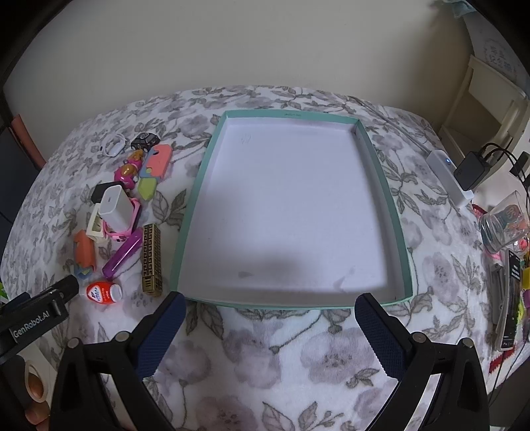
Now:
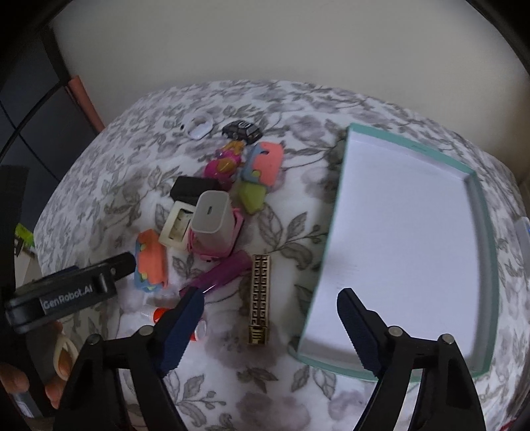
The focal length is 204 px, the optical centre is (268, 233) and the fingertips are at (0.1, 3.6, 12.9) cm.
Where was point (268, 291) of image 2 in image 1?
[154, 250]
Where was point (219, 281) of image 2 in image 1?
[126, 253]
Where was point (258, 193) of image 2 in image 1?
[150, 184]
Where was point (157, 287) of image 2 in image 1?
[89, 272]
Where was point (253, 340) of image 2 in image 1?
[146, 289]
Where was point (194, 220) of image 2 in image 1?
[101, 210]
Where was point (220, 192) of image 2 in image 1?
[116, 186]
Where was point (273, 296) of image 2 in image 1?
[162, 255]
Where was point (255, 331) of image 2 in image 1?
[146, 280]
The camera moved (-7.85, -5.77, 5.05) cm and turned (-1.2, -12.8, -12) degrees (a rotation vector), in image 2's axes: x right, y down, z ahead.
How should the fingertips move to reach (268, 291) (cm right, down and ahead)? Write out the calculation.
In image 1: (154, 250)
Lens distortion: large, but it has little effect on this depth
Without the rotation = (154, 250) rotated by (1.2, 12.8, 12) degrees = (207, 227)
Disparity in y = 227 - 291 = -64 px
Pixels from centre = 227 - 233 = -6 px
Depth = (focal length * move down - pixels from centre * move ahead) / disparity = (204 * (-5.77) - (-6) * 5.05) / (-64) = (-1177.08 - (-30.3)) / (-64) = -1146.78 / (-64) = 17.9 cm
Right of the camera ~ 0.0 cm
Down from the camera ~ 5.3 cm
Offset = (right, down, depth) - fingertips = (0.0, 5.3, 17.9) - (0.1, 3.6, 12.9) = (-0.1, 1.7, 5.0) cm
Between the fingers? no
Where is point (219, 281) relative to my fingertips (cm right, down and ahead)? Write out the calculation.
In image 1: (126, 253)
Lens distortion: too large to triangulate
Depth ~ 18.7 cm
Right of the camera ~ -4.7 cm
Down from the camera ~ 4.5 cm
Offset = (right, down, depth) - fingertips = (-4.7, 4.5, 18.7) - (0.1, 3.6, 12.9) = (-4.8, 0.9, 5.8) cm
Between the fingers? no
